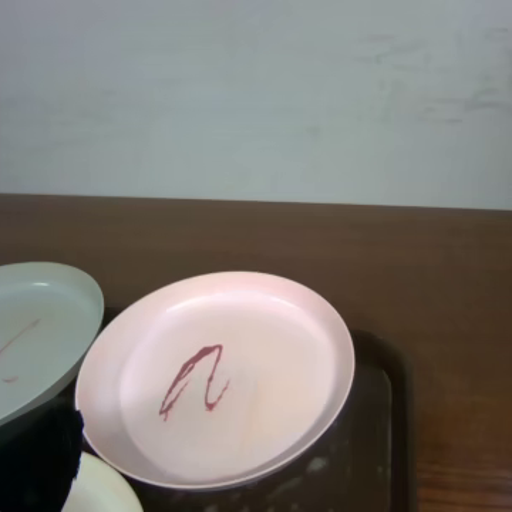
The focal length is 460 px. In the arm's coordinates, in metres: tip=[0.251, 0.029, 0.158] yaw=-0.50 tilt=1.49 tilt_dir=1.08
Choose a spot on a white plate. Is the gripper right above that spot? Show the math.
White plate: pixel (196, 425)
Going straight down, the gripper lands: below the image
Error right in the image ~ -0.072 m
Error up in the image ~ 0.140 m
Image right, in the arm's axes = (cos(yaw), sin(yaw)) = (cos(-0.50), sin(-0.50)) = (0.878, -0.479)
Image up, in the arm's axes = (-sin(yaw), cos(yaw)) = (0.479, 0.878)
Move = error right * image right + error up * image up = -0.072 * (0.878, -0.479) + 0.140 * (0.479, 0.878) = (0.004, 0.157) m
New position = tip + move = (0.251, 0.029) + (0.004, 0.157) = (0.255, 0.186) m
Length of the move = sqrt(0.004**2 + 0.157**2) = 0.157 m
Lined up (within 0.02 m)? 0.157 >= 0.02, so no
